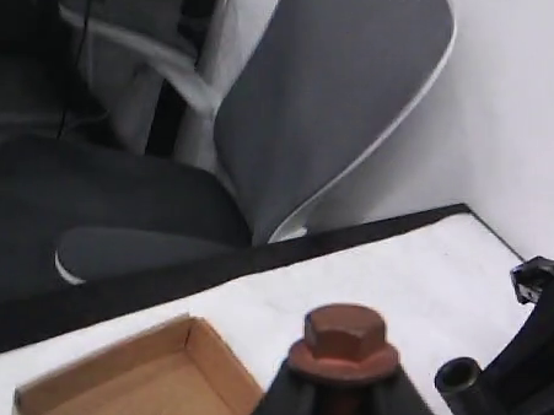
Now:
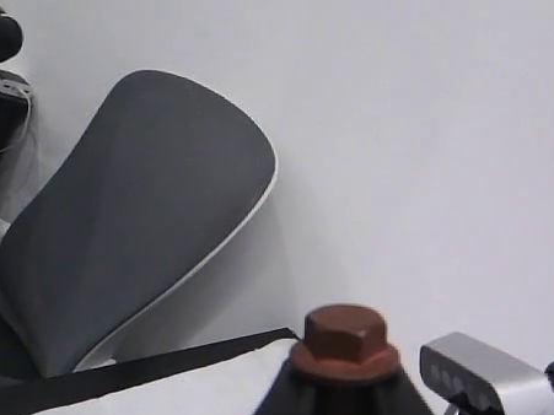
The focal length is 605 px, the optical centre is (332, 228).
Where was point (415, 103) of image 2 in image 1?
out of view
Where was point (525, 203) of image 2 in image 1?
out of view
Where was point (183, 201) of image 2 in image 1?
[362, 78]
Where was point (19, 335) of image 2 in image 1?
[232, 196]
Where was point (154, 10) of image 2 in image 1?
out of view
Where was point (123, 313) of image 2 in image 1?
[311, 185]
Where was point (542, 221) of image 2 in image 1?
out of view
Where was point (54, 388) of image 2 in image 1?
[251, 257]
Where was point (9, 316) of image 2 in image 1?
[224, 178]
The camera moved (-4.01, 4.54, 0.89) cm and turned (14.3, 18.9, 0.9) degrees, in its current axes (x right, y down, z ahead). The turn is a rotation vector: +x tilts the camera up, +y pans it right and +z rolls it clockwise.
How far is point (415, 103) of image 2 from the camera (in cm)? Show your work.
In image 1: out of view, so can't triangulate
Depth by eye ~ 81.3 cm
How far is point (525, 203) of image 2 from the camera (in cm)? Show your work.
In image 1: out of view, so can't triangulate
Depth by eye ~ 75.1 cm
